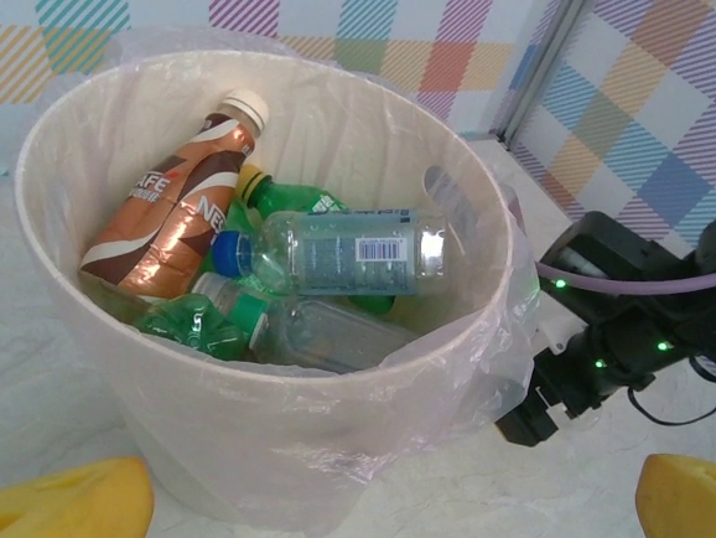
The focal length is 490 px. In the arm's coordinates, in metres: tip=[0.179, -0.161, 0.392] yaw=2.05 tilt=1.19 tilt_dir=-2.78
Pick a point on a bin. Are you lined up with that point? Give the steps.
Bin: pixel (247, 408)
Going straight down, the gripper lands: below the image
Error right in the image ≈ -0.032 m
Error up in the image ≈ 0.057 m
Image right, in the arm's axes = (cos(yaw), sin(yaw)) = (cos(2.05), sin(2.05)) = (-0.461, 0.887)
Image up, in the arm's axes = (-sin(yaw), cos(yaw)) = (-0.887, -0.461)
Move = error right * image right + error up * image up = -0.032 * (-0.461, 0.887) + 0.057 * (-0.887, -0.461) = (-0.036, -0.055) m
New position = tip + move = (0.179, -0.161) + (-0.036, -0.055) = (0.143, -0.216) m
Distance to move = sqrt((-0.036)^2 + (-0.055)^2) = 0.066 m
Lined up (within 0.02 m)? 0.066 >= 0.02, so no
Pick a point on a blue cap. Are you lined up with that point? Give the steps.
Blue cap: pixel (226, 253)
Going straight down, the gripper lands: below the image
Error right in the image ≈ -0.070 m
Error up in the image ≈ 0.208 m
Image right, in the arm's axes = (cos(yaw), sin(yaw)) = (cos(2.05), sin(2.05)) = (-0.461, 0.887)
Image up, in the arm's axes = (-sin(yaw), cos(yaw)) = (-0.887, -0.461)
Move = error right * image right + error up * image up = -0.070 * (-0.461, 0.887) + 0.208 * (-0.887, -0.461) = (-0.152, -0.158) m
New position = tip + move = (0.179, -0.161) + (-0.152, -0.158) = (0.027, -0.319) m
Distance to move = sqrt((-0.152)^2 + (-0.158)^2) = 0.219 m
Lined up (within 0.02 m)? 0.219 >= 0.02, so no
